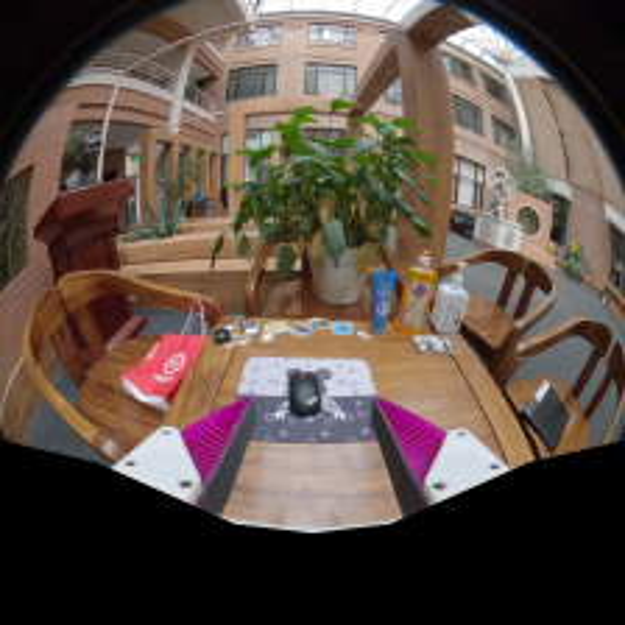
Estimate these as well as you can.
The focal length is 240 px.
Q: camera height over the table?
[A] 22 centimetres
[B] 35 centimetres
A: B
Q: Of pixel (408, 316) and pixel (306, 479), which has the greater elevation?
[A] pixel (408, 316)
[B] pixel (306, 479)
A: A
